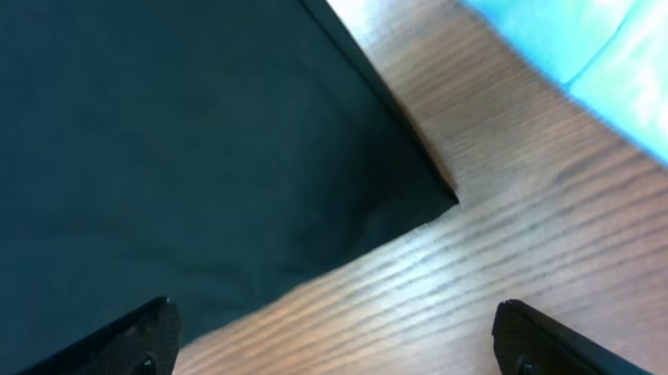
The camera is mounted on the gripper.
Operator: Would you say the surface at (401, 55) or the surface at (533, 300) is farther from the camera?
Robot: The surface at (533, 300) is the farther one.
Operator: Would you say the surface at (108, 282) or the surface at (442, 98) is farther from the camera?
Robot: The surface at (108, 282) is the farther one.
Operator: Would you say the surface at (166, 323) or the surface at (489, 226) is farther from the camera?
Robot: The surface at (489, 226) is the farther one.
